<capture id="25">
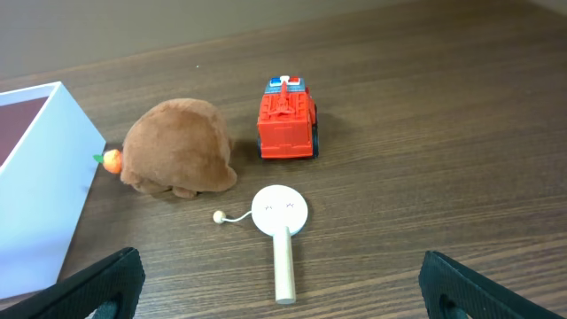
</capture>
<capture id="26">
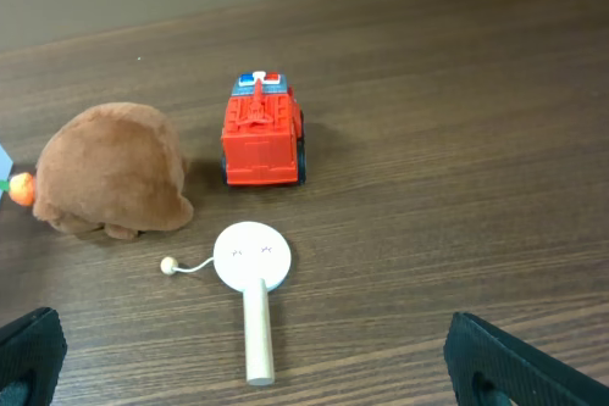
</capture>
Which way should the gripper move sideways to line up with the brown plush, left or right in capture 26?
left
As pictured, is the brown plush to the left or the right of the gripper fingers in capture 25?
left
